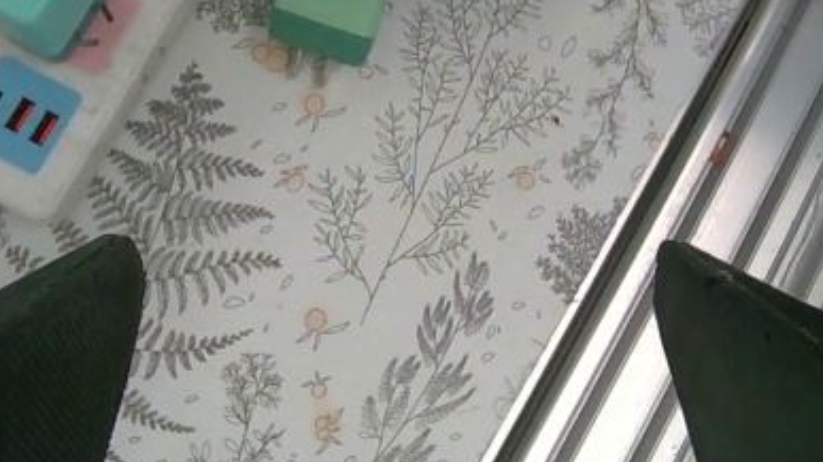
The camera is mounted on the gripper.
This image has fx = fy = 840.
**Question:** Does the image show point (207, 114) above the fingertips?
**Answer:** Yes.

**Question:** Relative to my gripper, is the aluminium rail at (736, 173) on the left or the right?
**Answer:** That's right.

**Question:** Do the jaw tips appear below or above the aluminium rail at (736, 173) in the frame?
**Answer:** The jaw tips appear below the aluminium rail at (736, 173) in the frame.

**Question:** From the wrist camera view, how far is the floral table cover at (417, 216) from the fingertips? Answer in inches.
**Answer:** 8.0 in away.

